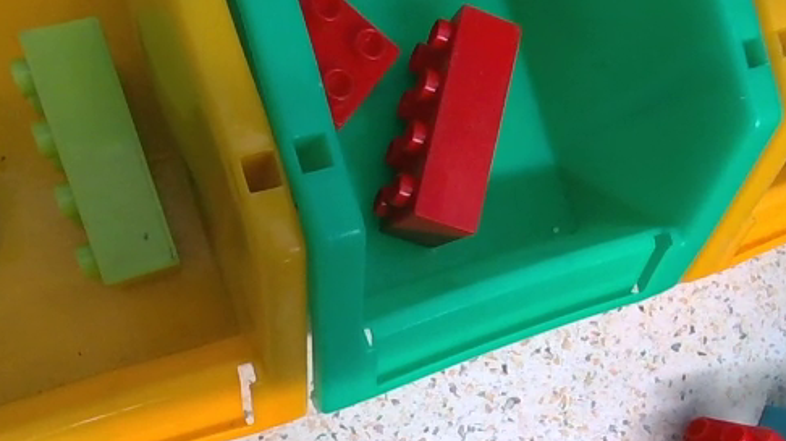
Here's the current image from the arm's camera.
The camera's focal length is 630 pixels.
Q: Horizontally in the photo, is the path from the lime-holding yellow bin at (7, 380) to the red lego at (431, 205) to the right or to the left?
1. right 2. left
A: 1. right
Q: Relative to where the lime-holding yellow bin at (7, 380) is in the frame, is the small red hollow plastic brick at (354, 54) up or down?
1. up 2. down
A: 1. up
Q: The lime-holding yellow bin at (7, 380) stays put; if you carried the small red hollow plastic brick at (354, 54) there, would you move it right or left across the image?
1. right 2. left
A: 2. left
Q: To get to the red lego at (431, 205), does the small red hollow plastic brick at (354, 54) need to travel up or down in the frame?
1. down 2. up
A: 1. down
